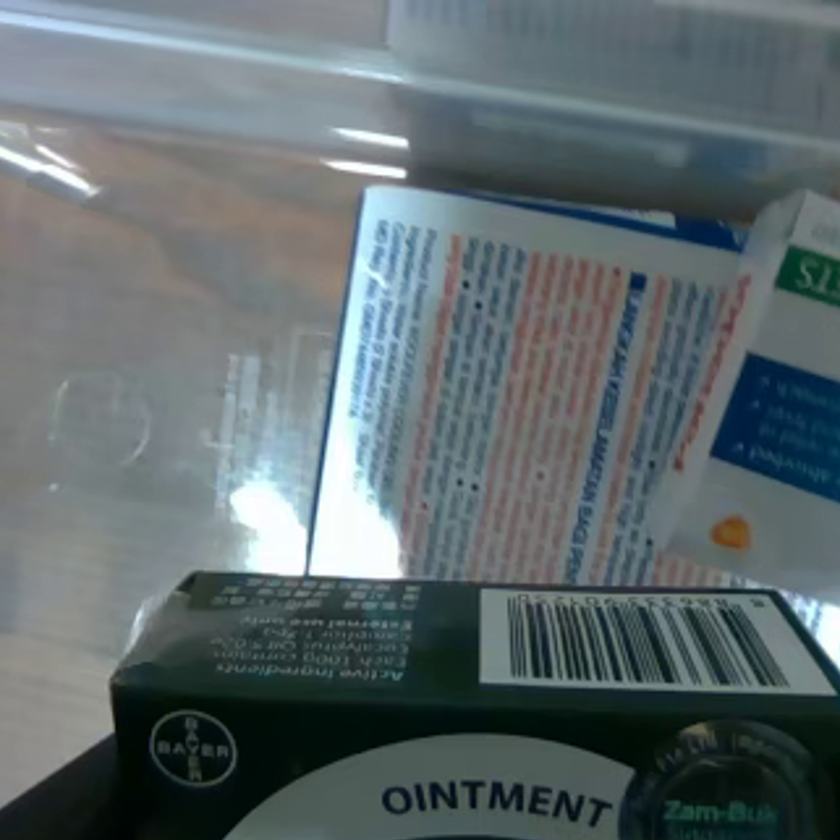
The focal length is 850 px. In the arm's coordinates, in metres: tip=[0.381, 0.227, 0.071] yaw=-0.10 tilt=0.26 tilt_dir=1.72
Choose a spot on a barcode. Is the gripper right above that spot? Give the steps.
Barcode: at (639, 642)
Going straight down, the gripper lands at: (477, 779)
Gap right in the picture ≈ 0.016 m
Gap up in the picture ≈ 0.021 m
Picture right, in the arm's axes = (cos(yaw), sin(yaw)) = (cos(-0.10), sin(-0.10)) = (0.995, -0.100)
Picture up, in the arm's axes = (-sin(yaw), cos(yaw)) = (0.100, 0.995)
Move = gap right × picture right + gap up × picture up = 0.016 × (0.995, -0.100) + 0.021 × (0.100, 0.995) = (0.018, 0.019) m
Target = tip + move = (0.381, 0.227) + (0.018, 0.019) = (0.399, 0.246) m
Distance to move = √(0.018² + 0.019²) = 0.026 m
Lined up (within 0.02 m)? 0.026 ≥ 0.02, so no
